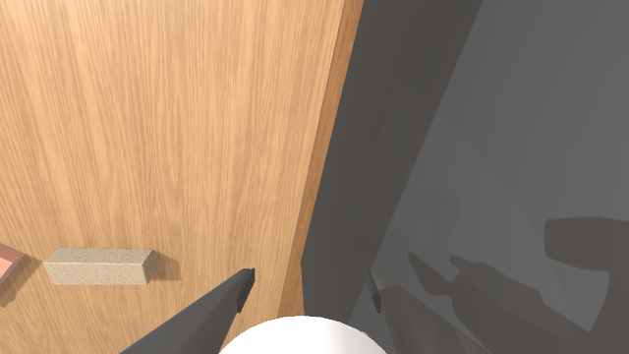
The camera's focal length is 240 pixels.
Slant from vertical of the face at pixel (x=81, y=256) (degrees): 0
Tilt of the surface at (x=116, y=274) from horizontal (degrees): 0
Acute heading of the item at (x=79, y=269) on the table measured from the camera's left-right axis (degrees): 7
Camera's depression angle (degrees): 63
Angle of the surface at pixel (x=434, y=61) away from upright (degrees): 0
